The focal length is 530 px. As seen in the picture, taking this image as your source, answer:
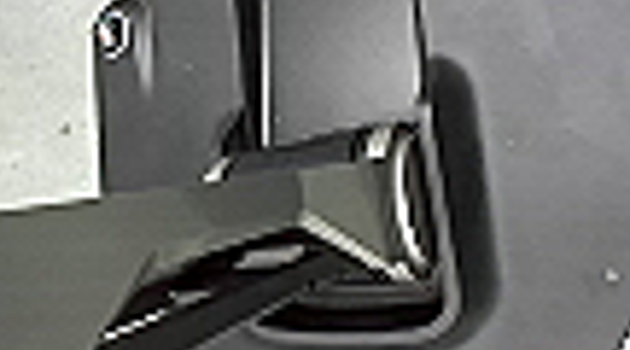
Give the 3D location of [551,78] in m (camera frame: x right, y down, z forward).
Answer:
(0.174, -0.071, 0.386)

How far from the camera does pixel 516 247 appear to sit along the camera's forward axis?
0.389 m

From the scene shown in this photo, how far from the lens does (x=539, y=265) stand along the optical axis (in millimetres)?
382

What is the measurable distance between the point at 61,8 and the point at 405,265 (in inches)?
39.08

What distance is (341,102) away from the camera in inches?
20.68

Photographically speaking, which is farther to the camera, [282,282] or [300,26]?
[300,26]

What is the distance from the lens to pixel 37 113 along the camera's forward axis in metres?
1.137

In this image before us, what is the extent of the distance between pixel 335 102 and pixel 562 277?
0.870 feet

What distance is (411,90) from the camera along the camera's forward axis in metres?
0.475

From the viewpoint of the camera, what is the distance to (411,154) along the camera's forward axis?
382 mm

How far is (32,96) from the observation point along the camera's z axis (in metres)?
1.140

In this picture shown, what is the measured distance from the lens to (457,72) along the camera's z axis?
41.8 cm

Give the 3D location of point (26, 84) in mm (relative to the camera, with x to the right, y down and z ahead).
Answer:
(-618, -194, 1147)

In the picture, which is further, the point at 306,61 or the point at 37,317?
the point at 306,61

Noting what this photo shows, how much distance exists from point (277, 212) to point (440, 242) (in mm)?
151

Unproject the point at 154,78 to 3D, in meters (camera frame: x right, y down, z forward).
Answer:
(-0.183, -0.110, 0.611)

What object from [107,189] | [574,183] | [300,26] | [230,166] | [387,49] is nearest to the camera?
[574,183]

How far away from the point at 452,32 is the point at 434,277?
19.8cm

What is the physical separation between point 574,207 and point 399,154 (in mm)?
131

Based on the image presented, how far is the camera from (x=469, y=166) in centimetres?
40.7

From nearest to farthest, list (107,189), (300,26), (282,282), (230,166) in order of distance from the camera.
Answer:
1. (282,282)
2. (230,166)
3. (300,26)
4. (107,189)

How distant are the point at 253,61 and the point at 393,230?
0.285m
